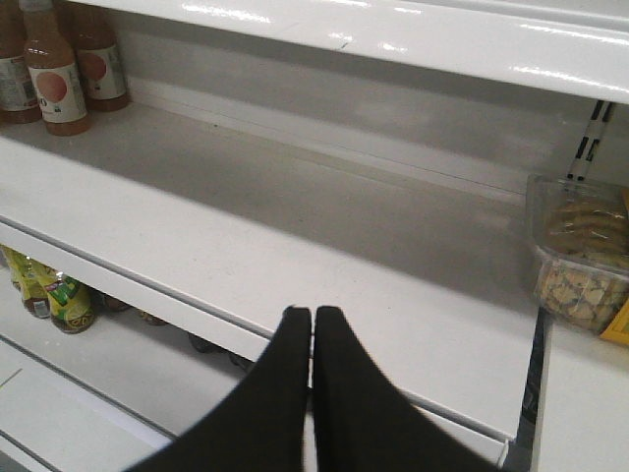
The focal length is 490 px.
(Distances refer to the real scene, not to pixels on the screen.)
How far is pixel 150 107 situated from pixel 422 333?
64.2cm

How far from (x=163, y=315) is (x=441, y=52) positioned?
38.5cm

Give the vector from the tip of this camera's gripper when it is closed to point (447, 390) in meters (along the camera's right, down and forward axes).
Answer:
(0.109, 0.111, 0.286)

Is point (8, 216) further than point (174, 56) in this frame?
No

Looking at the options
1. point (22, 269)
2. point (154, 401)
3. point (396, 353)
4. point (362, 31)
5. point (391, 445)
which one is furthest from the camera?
point (22, 269)

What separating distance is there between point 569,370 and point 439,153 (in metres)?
0.320

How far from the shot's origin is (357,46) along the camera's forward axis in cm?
25.8

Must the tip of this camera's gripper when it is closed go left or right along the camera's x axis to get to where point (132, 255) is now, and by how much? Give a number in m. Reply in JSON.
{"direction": "left", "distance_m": 0.203}

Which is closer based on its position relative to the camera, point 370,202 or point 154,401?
point 370,202

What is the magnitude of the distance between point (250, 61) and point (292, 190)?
8.34 inches

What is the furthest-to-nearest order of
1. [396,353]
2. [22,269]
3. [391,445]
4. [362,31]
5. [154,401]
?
[22,269] → [154,401] → [396,353] → [362,31] → [391,445]

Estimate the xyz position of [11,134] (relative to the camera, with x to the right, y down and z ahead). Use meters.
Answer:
(-0.471, -0.134, 0.757)

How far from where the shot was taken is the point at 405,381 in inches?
16.25

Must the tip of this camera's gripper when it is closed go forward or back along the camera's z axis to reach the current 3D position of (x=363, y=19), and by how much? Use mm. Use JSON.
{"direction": "forward", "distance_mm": 132}

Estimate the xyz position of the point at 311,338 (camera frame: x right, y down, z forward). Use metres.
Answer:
(-0.001, 0.024, 0.099)

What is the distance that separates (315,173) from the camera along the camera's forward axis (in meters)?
0.693

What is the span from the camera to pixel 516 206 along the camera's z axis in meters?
0.635

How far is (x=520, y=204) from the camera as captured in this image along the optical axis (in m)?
0.634

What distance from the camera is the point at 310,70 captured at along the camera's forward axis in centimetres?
67.7

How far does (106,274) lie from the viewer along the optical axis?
52.3 cm

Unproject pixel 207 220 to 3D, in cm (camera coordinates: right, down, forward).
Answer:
(-13.2, 0.0, 59.4)

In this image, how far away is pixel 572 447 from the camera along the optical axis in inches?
14.52

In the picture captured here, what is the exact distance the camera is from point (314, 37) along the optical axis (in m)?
0.267

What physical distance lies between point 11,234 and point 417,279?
0.475 metres

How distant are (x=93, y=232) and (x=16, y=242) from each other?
98 mm

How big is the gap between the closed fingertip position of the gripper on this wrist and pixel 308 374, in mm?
32

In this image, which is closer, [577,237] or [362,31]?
[362,31]
